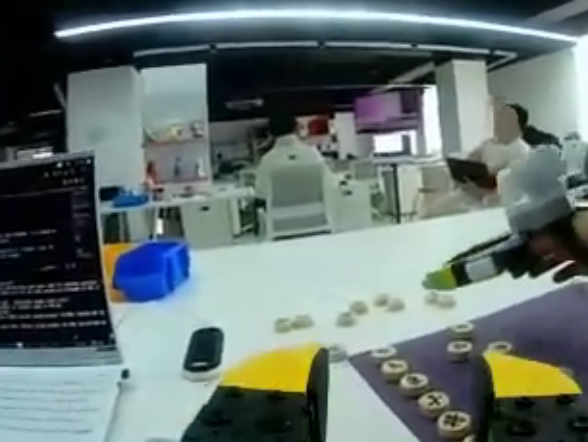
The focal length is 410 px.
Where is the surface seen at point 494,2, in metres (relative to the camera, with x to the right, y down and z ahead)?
(2.254, -2.543, 3.829)

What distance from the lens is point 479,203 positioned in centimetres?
249.4

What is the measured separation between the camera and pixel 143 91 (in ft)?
12.939

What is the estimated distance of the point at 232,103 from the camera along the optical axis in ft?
18.903

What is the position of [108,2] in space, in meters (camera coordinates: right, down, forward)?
(-1.853, -1.899, 3.139)

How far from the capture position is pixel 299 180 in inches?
115.71

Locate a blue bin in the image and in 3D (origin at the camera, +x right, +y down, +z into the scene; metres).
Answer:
(151,269), at (-0.276, 0.095, 0.746)

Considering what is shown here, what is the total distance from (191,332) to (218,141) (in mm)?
5374

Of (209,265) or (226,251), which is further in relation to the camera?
(226,251)

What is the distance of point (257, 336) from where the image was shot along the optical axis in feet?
1.792

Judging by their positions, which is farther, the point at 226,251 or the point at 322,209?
the point at 322,209

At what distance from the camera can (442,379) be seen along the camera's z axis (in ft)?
1.204

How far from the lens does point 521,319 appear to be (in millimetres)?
456

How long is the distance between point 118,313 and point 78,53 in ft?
16.864

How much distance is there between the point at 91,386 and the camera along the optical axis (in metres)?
0.386

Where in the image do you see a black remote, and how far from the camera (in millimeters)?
(205,350), 476 millimeters

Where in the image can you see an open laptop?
[12,253]

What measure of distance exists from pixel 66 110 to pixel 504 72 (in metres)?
6.795

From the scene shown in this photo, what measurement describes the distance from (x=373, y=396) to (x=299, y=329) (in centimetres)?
20.2

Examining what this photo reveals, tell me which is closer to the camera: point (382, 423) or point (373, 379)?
point (382, 423)
